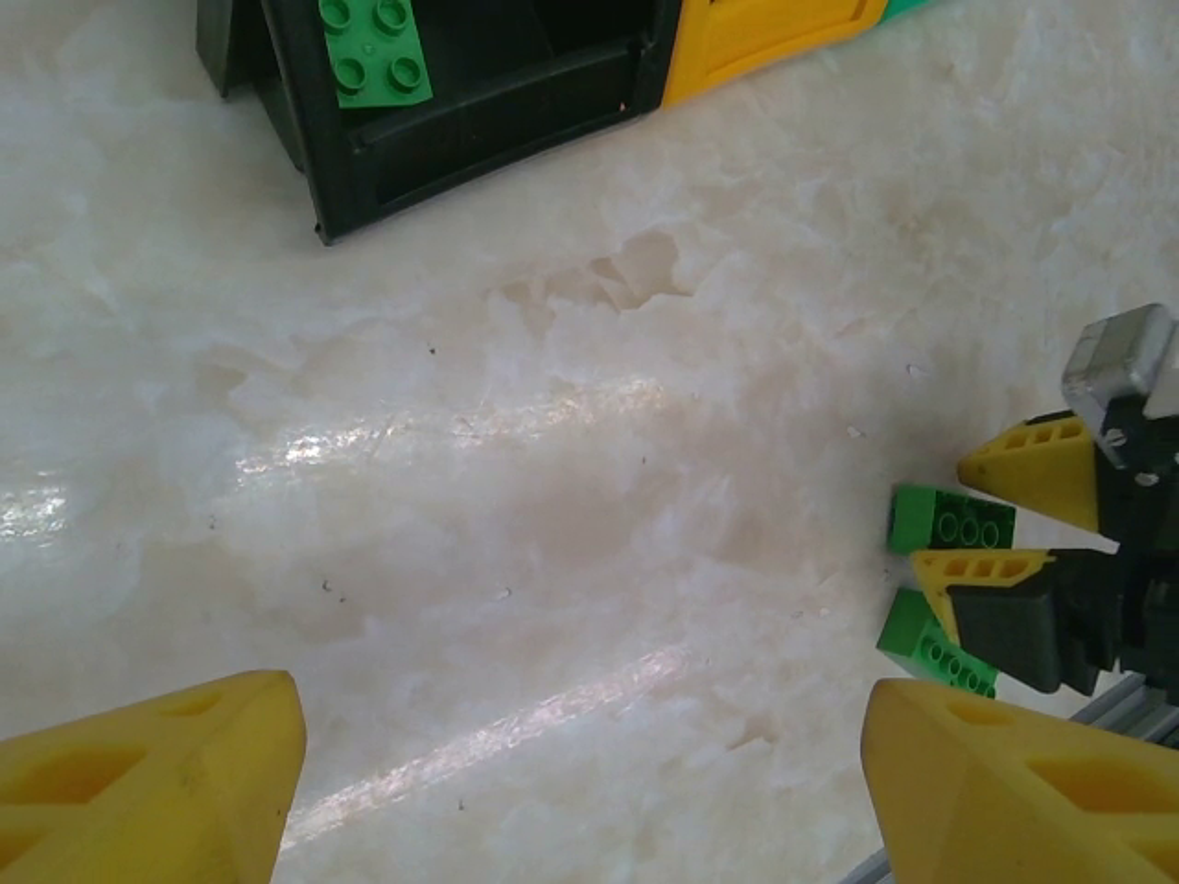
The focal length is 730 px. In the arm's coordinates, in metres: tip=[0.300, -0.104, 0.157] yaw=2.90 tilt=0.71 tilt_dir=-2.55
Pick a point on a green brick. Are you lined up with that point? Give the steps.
Green brick: at (931, 516)
Going straight down, the gripper lands at: (341, 579)
Error right in the picture ~ 0.244 m
Error up in the picture ~ 0.017 m
Picture right, in the arm's axes = (cos(yaw), sin(yaw)) = (cos(2.90), sin(2.90)) = (-0.971, 0.239)
Picture up, in the arm's axes = (-sin(yaw), cos(yaw)) = (-0.239, -0.971)
Move = error right * picture right + error up * picture up = 0.244 * (-0.971, 0.239) + 0.017 * (-0.239, -0.971) = (-0.241, 0.042) m
New position = tip + move = (0.300, -0.104) + (-0.241, 0.042) = (0.059, -0.062) m
Distance to move = sqrt((-0.241)**2 + 0.042**2) = 0.245 m
Lined up (within 0.02 m)? 0.245 >= 0.02, so no
